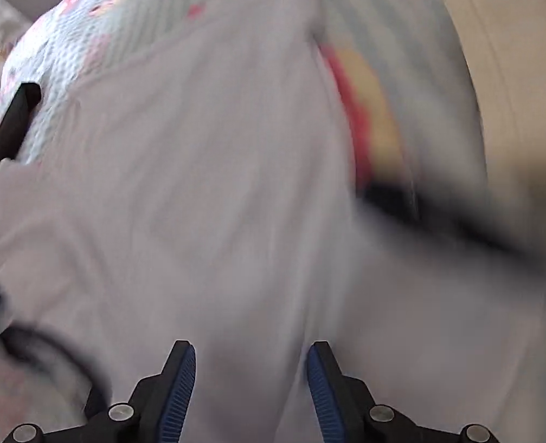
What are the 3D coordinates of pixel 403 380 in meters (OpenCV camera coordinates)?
(0.059, 0.067, 0.126)

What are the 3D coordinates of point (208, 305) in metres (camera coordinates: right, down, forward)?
(-0.036, 0.047, 0.181)

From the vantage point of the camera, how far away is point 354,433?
0.069 m

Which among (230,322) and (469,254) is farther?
(230,322)

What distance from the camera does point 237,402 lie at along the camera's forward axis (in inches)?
5.84

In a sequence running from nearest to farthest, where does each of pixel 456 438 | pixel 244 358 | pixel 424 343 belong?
1. pixel 456 438
2. pixel 424 343
3. pixel 244 358

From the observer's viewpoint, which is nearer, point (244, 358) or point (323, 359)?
point (323, 359)

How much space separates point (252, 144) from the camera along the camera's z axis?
0.228m

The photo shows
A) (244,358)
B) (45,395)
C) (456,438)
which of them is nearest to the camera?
(456,438)

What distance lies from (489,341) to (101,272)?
248mm

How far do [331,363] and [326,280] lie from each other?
0.206 ft

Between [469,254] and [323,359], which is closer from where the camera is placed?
[323,359]

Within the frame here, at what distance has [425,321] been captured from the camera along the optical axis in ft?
0.443

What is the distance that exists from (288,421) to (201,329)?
0.071 m

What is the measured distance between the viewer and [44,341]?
214 mm

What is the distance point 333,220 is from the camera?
0.576 ft

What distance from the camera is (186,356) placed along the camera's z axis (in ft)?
0.346

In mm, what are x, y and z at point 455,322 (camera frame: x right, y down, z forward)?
(83, 42, 129)

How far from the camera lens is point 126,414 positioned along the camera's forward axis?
6.9 cm

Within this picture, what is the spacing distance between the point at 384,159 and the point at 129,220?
0.602 ft

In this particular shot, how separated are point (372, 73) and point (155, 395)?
24.0 centimetres

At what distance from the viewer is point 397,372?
0.423 ft

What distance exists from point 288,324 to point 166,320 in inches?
3.03
